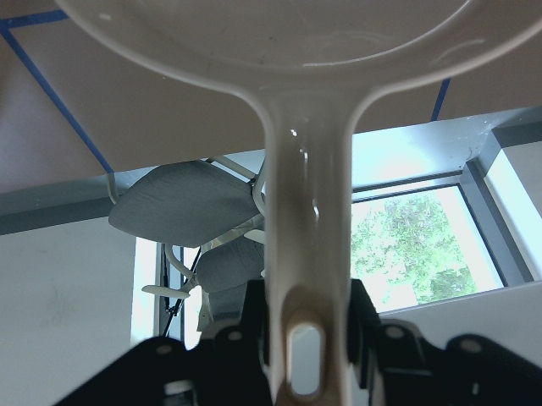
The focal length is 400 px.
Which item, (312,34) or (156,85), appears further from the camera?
(156,85)

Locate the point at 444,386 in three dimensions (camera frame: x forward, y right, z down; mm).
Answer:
(80, 34, 38)

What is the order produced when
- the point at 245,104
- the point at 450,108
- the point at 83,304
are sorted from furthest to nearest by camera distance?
the point at 83,304 → the point at 450,108 → the point at 245,104

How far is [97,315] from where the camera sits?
1688 millimetres

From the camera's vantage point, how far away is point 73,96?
17.70 inches

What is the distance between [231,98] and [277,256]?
380mm

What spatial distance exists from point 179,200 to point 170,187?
0.258 feet

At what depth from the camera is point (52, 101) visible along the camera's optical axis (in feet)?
1.478

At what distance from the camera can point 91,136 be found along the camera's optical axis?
50.8 cm

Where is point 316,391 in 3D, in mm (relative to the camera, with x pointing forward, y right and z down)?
(145, 14, 69)

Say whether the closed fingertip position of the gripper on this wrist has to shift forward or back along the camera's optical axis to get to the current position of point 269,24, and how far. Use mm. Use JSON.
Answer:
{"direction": "forward", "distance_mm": 28}

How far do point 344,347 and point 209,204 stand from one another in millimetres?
1293

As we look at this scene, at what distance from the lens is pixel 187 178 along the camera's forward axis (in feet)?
4.153

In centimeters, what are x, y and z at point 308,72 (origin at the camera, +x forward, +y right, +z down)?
(18.7, 1.4, -6.1)

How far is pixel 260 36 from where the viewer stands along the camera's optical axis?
0.619ft

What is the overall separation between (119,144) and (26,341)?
61.21 inches

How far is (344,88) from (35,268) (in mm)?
2054

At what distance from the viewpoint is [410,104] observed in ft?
1.806

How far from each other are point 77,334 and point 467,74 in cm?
173.2

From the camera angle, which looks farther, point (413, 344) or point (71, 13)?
point (71, 13)

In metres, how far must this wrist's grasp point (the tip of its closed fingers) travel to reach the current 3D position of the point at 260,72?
0.101

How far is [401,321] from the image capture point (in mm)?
116

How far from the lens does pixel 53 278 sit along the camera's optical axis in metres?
1.791

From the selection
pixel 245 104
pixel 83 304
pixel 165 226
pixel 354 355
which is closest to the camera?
pixel 354 355

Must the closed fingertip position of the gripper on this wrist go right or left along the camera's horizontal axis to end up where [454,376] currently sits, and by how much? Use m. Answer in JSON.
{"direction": "right", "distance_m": 0.033}

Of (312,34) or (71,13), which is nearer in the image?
(71,13)

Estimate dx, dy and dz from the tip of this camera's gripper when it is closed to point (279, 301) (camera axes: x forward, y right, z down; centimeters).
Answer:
(-1.4, -1.1, -0.2)
